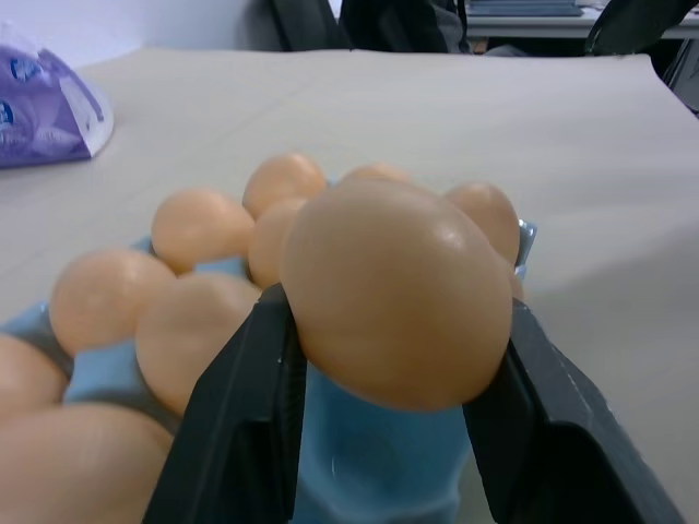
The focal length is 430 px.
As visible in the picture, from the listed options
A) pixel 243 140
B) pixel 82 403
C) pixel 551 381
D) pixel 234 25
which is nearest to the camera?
pixel 551 381

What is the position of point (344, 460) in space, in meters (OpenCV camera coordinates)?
(-0.001, 0.051, 0.112)

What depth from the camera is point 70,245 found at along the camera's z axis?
0.843ft

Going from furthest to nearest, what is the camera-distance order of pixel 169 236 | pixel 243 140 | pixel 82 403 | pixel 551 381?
1. pixel 243 140
2. pixel 169 236
3. pixel 82 403
4. pixel 551 381

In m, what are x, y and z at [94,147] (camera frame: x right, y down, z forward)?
(-0.219, -0.100, 0.367)

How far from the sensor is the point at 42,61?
13.13 inches

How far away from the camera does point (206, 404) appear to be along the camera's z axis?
6.4cm

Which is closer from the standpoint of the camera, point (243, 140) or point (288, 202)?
point (288, 202)

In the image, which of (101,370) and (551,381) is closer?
(551,381)

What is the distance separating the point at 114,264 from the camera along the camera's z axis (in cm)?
14.4

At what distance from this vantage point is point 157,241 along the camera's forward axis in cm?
17.9

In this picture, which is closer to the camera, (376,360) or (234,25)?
(376,360)

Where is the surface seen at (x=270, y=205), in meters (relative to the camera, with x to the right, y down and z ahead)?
(-0.034, -0.025, 0.186)

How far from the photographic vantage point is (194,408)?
0.064 meters

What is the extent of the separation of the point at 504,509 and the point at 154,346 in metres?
0.099

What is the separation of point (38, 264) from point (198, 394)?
9.17 inches

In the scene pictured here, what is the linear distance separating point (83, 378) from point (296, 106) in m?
0.400

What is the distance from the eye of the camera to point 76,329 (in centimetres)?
12.6

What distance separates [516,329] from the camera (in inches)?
2.86

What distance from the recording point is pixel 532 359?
0.216ft

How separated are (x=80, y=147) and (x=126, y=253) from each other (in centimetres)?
26.8

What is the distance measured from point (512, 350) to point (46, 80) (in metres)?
0.405

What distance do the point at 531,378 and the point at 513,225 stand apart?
127mm
